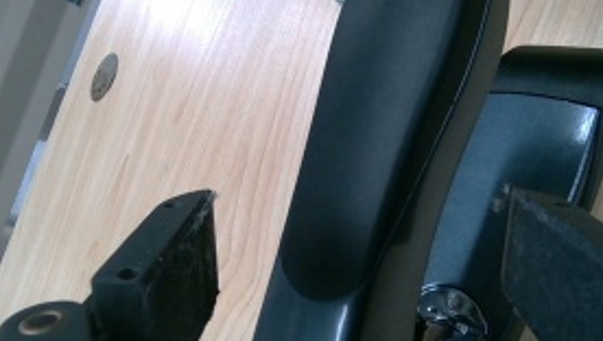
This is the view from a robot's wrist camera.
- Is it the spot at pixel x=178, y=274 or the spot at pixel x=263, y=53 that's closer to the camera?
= spot at pixel x=178, y=274
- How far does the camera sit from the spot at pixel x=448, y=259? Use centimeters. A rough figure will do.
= 17
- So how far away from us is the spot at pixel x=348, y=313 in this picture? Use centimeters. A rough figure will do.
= 10
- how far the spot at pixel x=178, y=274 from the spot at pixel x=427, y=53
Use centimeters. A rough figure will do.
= 7
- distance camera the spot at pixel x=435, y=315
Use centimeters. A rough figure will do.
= 16
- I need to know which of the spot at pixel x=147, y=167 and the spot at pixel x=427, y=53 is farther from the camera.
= spot at pixel x=147, y=167
